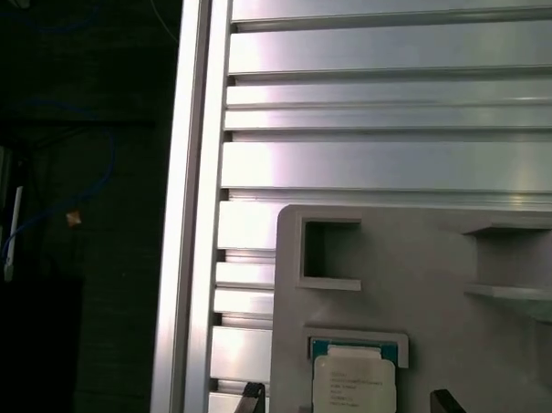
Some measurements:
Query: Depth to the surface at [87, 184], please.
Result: 112.8cm
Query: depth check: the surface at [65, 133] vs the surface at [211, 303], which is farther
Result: the surface at [65, 133]
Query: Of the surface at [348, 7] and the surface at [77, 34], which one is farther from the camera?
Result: the surface at [77, 34]
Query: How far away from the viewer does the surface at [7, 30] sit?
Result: 123.9cm
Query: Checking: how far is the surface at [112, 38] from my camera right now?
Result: 118.6cm
